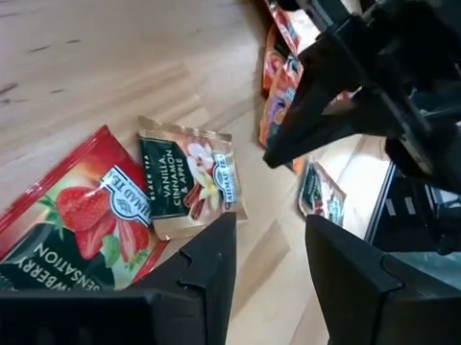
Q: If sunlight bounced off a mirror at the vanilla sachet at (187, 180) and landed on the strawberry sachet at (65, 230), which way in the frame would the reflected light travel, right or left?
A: Left.
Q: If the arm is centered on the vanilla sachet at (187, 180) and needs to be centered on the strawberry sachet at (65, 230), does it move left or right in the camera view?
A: Left.
